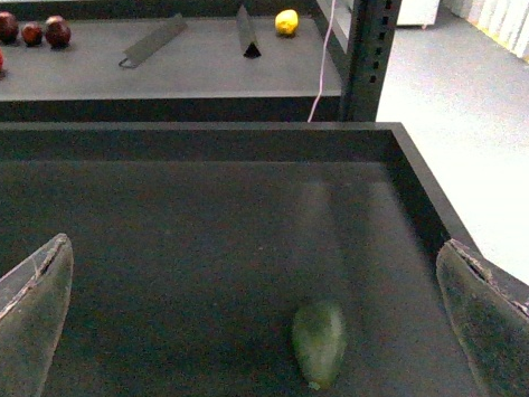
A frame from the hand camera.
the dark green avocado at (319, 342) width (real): 57 millimeters
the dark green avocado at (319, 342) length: 88 millimeters
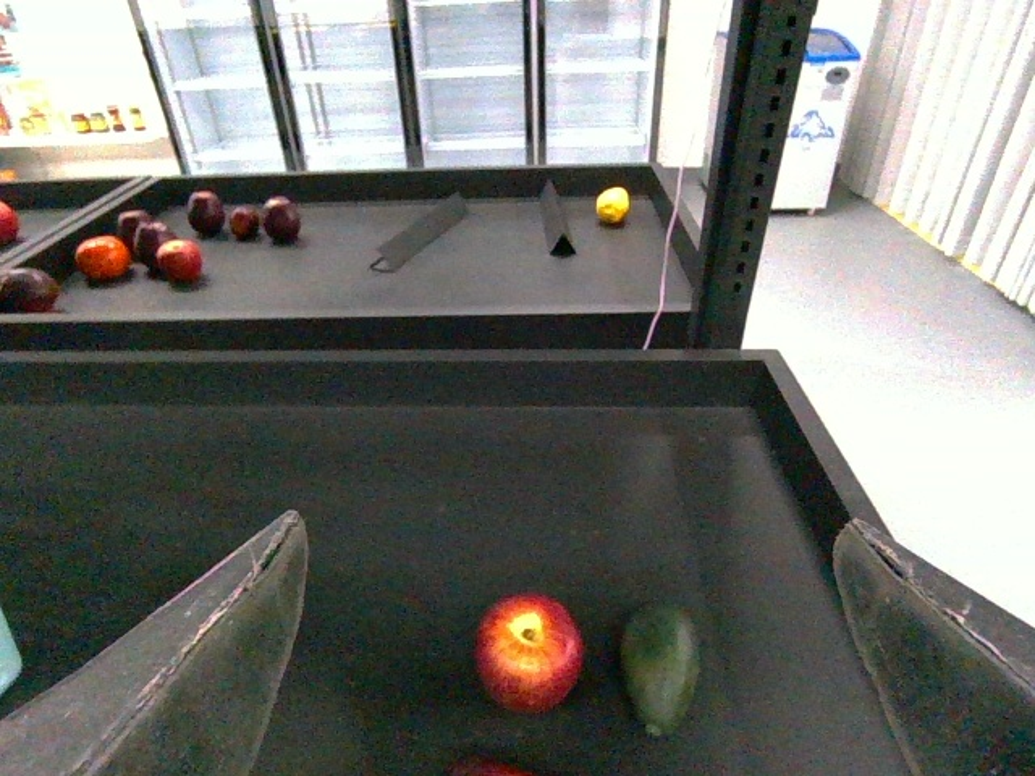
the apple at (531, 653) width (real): 78 millimeters
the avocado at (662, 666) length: 95 millimeters
